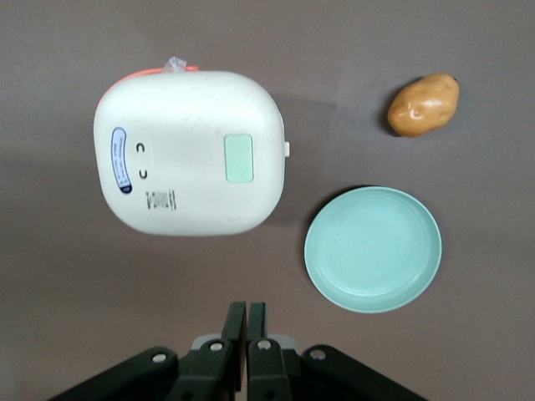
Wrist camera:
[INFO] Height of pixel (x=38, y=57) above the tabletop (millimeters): 0
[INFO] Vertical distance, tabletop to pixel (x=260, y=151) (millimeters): 183
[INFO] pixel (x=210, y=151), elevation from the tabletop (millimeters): 187
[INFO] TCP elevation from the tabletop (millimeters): 341
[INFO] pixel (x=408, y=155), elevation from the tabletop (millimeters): 0
